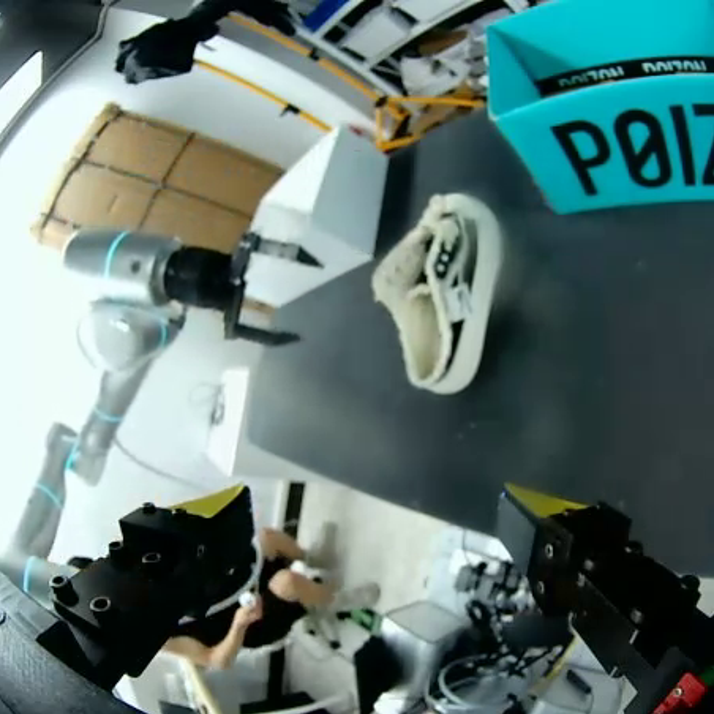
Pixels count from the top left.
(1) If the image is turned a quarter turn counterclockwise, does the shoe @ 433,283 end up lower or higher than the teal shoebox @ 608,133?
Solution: lower
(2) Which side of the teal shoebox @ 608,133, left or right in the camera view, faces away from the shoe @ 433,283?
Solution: right
